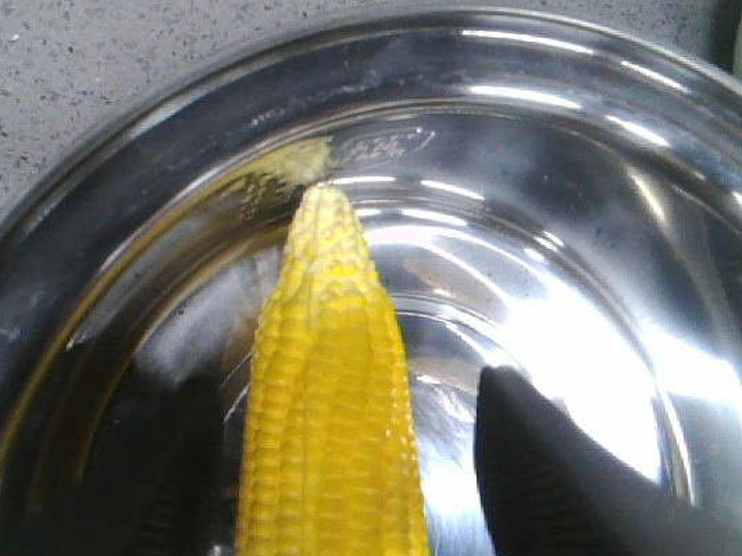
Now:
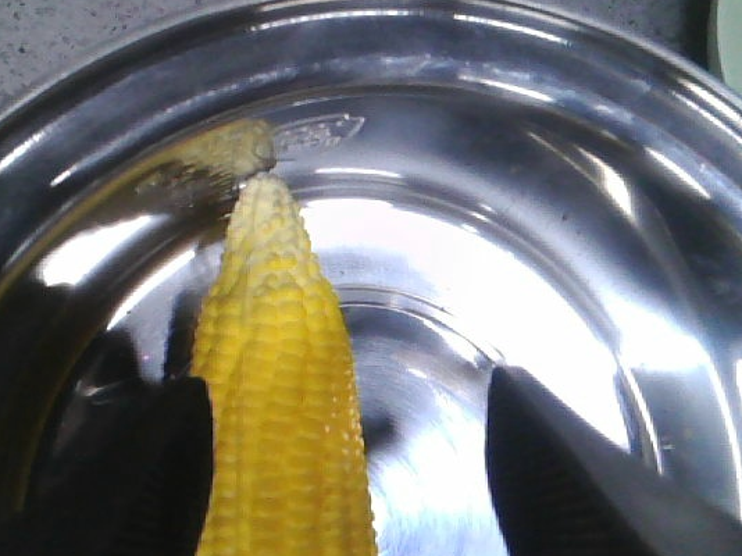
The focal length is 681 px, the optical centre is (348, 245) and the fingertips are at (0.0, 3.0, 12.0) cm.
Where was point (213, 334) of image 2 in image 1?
[278, 337]
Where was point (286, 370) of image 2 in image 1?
[350, 375]
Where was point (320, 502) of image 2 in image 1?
[381, 504]
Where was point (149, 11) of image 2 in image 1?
[196, 17]
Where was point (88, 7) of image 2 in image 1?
[137, 10]
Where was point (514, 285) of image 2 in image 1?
[556, 299]
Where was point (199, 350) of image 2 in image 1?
[263, 353]
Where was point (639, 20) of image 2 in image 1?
[672, 46]
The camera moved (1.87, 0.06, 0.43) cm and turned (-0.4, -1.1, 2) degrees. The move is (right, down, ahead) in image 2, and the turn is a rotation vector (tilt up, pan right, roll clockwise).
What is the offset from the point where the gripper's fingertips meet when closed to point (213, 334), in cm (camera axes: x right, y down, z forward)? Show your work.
In image 1: (278, 337)
Lens distortion: small
Corrected for the turn = (278, 337) rotated by (0.4, 1.1, -2) degrees = (294, 334)
Shift in x = 294 − 213 = 81 px
Pixels from centre = 294 − 348 = -54 px
Depth = (focal length × move right − pixels from centre × move ahead) / shift = (681 × 1.87 − (-54) × 0.43) / 81 = (1273.47 − (-23.22)) / 81 = 1296.69 / 81 = 16.0 cm
Right of the camera = (x − centre x) × depth / focal length = (213 − 348) × 16.0 / 681 = -3.2 cm
Down from the camera = (y − centre y) × depth / focal length = (334 − 245) × 16.0 / 681 = 2.1 cm
Offset = (right, down, depth) − fingertips = (-3.2, 2.1, 16.0) − (0.0, 3.0, 12.0) = (-3.2, -0.9, 4.0) cm
Would the fingertips close on that exact spot? no
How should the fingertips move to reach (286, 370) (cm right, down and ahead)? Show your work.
In image 1: (350, 375)
Lens distortion: small
Corrected for the turn = (350, 375) rotated by (0.4, 1.1, -2) degrees = (368, 370)
Shift in x = 368 − 286 = 82 px
Pixels from centre = 368 − 348 = 20 px
Depth = (focal length × move right − pixels from centre × move ahead) / shift = (681 × 1.87 − 20 × 0.43) / 82 = (1273.47 − 8.6) / 82 = 1264.87 / 82 = 15.4 cm
Right of the camera = (x − centre x) × depth / focal length = (286 − 348) × 15.4 / 681 = -1.4 cm
Down from the camera = (y − centre y) × depth / focal length = (370 − 245) × 15.4 / 681 = 2.8 cm
Offset = (right, down, depth) − fingertips = (-1.4, 2.8, 15.4) − (0.0, 3.0, 12.0) = (-1.4, -0.2, 3.4) cm
Would the fingertips close on that exact spot? no
